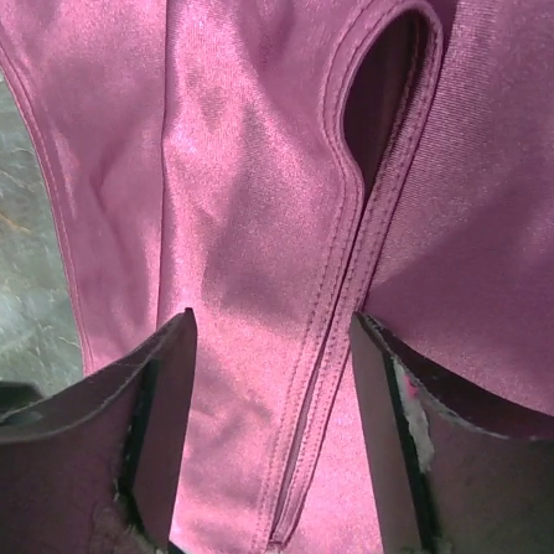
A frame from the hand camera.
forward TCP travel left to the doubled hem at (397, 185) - 12 mm
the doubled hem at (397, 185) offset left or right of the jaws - right by 31 mm
